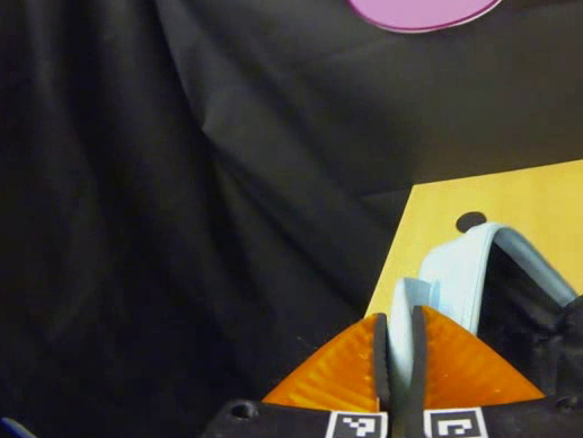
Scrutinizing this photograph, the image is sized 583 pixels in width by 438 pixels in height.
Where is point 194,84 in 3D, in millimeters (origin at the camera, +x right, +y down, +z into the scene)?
(-230, -315, 726)

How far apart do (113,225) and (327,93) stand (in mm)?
522

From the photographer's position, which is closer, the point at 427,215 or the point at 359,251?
the point at 427,215

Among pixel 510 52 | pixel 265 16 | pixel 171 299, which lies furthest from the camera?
pixel 171 299

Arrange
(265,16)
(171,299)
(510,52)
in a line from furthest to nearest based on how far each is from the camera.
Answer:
1. (171,299)
2. (265,16)
3. (510,52)

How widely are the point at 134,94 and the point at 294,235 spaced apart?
1.736 feet

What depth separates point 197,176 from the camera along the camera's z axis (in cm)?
78.5

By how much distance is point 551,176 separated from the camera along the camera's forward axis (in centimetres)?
47.7

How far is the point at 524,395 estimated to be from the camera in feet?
0.25

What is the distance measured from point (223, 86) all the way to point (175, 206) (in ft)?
1.00

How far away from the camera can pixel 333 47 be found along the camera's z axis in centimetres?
55.0

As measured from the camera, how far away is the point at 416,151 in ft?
2.13

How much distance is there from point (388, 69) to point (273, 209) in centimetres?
46.9

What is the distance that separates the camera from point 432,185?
64.9 centimetres

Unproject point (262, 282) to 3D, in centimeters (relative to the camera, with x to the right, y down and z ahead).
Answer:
(-7.9, 17.9, 89.2)

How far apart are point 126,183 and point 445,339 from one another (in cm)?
71.6

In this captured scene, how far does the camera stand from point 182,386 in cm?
72.1

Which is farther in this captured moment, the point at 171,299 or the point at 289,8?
the point at 171,299

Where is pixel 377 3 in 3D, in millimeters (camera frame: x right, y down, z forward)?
(111, -372, 451)

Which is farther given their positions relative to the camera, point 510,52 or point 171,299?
point 171,299

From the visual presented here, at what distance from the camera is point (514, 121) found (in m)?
0.50

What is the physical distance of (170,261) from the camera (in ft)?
2.50

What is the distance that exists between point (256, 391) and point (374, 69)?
0.87 meters
